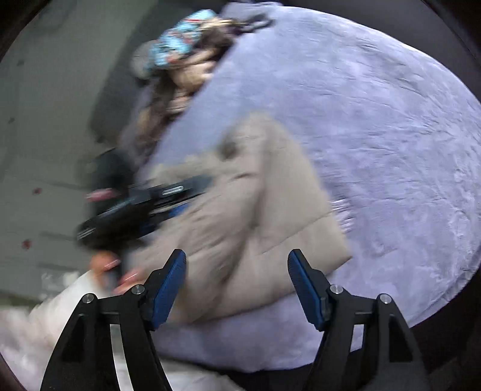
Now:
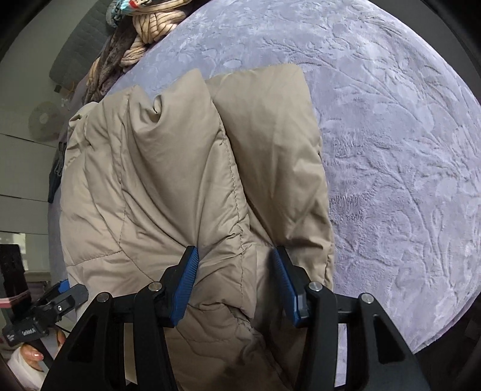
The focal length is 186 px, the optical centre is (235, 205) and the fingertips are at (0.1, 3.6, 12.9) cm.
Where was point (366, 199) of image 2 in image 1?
[373, 166]
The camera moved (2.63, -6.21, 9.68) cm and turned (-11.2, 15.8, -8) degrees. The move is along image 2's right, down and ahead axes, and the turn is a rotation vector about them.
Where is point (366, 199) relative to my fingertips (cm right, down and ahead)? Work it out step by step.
In image 1: (373, 166)
Lens distortion: too large to triangulate
Estimated depth ≈ 11.3 cm
Right of the camera ≈ 9.7 cm
Down from the camera ≈ -0.4 cm
From the fingertips = (right, down, depth) - fingertips = (9.7, -0.4, 11.3) - (0.1, 3.6, 12.9) = (9.6, -4.0, -1.6) cm
Between the fingers? no
